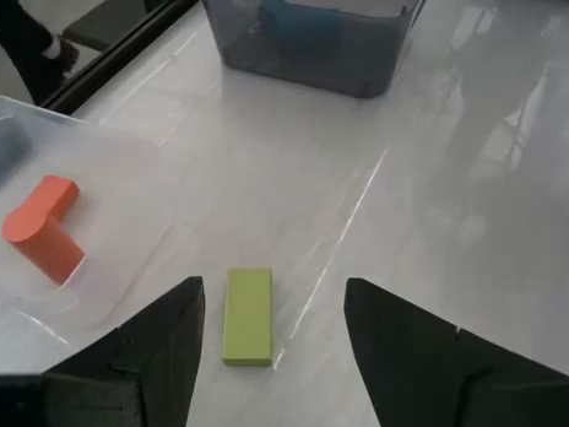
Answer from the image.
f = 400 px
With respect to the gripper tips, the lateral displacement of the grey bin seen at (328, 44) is 6.4 cm to the right.
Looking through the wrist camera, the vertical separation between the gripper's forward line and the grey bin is 8.4 cm up.
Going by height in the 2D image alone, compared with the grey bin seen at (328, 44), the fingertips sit lower.
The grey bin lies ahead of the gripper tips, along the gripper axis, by 27.5 cm.
